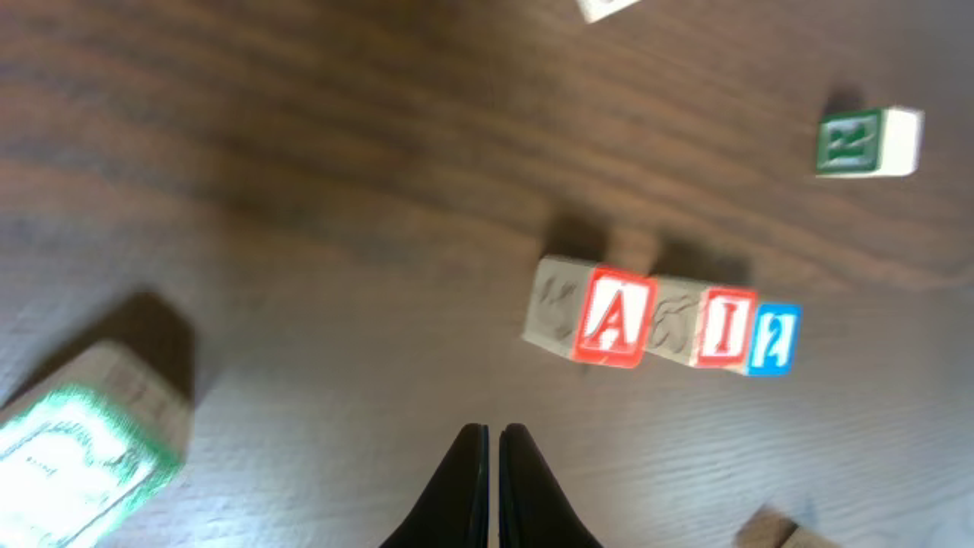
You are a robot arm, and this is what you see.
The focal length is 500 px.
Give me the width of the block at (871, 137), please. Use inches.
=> 1.2 inches
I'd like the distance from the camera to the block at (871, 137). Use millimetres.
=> 226 millimetres
